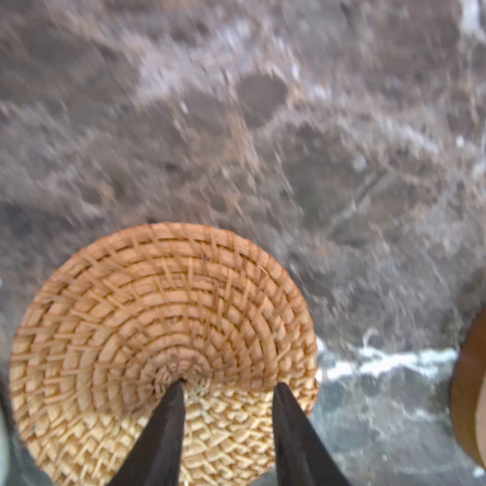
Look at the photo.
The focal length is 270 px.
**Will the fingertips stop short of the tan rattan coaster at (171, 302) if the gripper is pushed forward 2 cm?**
no

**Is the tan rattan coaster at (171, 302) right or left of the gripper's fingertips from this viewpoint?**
left

